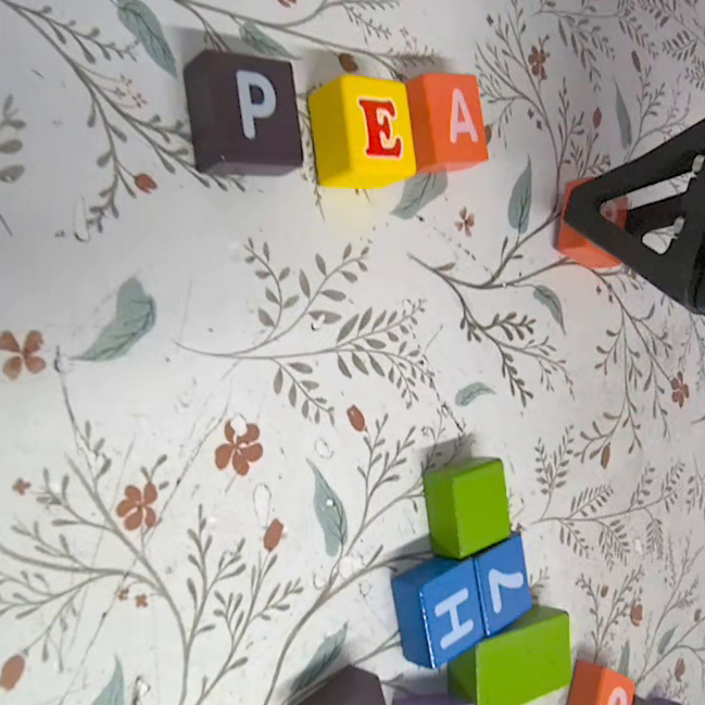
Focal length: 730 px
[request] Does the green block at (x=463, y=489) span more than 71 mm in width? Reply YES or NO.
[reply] NO
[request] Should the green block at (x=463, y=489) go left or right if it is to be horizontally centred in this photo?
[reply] left
